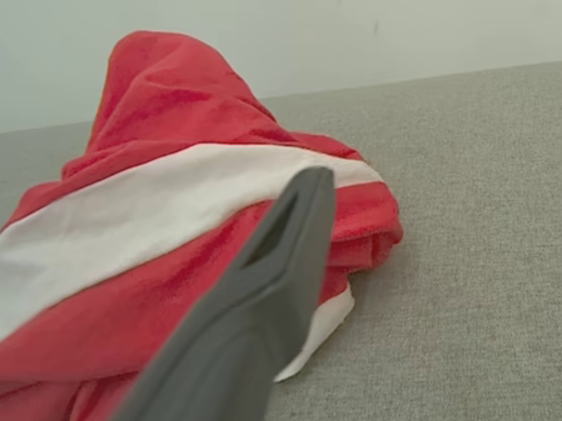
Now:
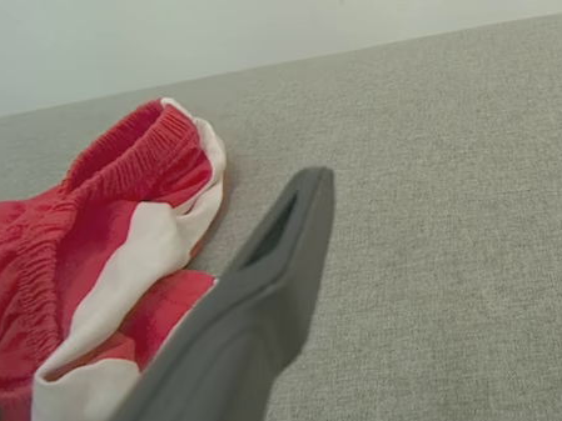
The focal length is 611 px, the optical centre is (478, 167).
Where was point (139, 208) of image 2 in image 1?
moved
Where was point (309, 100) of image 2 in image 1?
[345, 135]
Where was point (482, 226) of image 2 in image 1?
[516, 279]
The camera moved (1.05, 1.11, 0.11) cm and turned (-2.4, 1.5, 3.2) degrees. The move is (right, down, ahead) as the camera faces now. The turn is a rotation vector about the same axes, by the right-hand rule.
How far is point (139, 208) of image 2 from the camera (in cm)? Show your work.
Match in image 1: it moved, so can't triangulate
Depth by eye ≈ 26.5 cm
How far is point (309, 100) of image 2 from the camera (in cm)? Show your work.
Match in image 1: (345, 135)
Lens distortion: small
Corrected for the turn = (345, 135) rotated by (2.4, -1.5, -3.2) degrees = (325, 117)
Shift in y = 117 - 100 = 17 px
Pixels from centre = 117 - 167 = -50 px
Depth = (focal length * move down - pixels from centre * move ahead) / shift = (611 * 1.11 - (-50) * 0.11) / 17 = (678.21 - (-5.5)) / 17 = 683.71 / 17 = 40.2 cm
